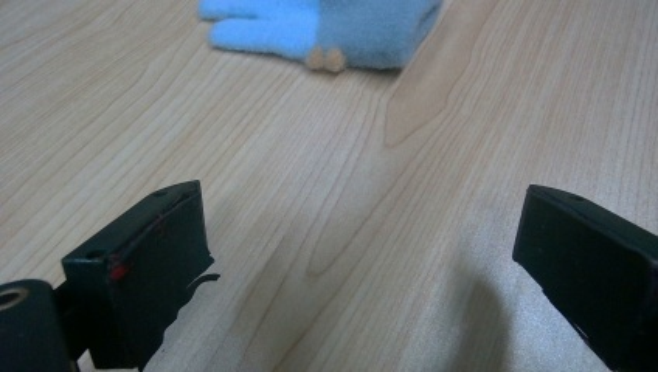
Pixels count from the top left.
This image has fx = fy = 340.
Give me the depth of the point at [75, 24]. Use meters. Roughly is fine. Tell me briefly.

Its depth is about 0.20 m.

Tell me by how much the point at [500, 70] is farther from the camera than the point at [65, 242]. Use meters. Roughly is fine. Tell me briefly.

0.03 m farther.

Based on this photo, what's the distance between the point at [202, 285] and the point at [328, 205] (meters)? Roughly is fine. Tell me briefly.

Approximately 0.05 m.

